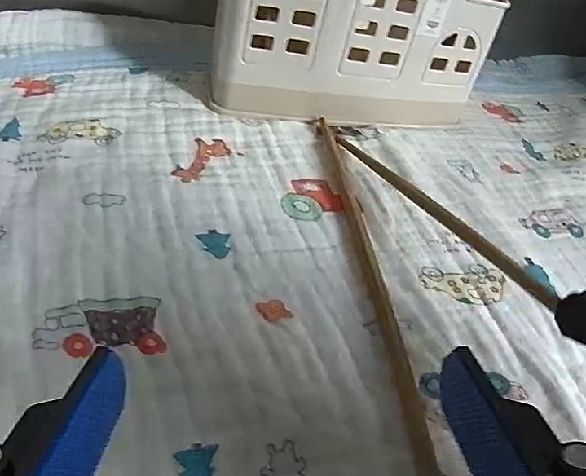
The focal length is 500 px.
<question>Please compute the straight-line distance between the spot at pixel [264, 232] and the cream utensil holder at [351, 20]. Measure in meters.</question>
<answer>roughly 0.142 meters</answer>
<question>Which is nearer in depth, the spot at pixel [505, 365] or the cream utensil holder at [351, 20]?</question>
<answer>Going with the spot at pixel [505, 365].</answer>
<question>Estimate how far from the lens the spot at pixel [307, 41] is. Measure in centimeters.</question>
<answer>Roughly 29.0 centimeters from the viewpoint.</answer>
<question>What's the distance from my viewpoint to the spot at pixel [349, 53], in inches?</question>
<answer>Roughly 11.8 inches from the viewpoint.</answer>
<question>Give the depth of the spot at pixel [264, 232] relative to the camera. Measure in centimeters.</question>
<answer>The depth is 24.6 centimeters.</answer>
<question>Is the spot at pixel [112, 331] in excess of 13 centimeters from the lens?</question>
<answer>Yep.</answer>
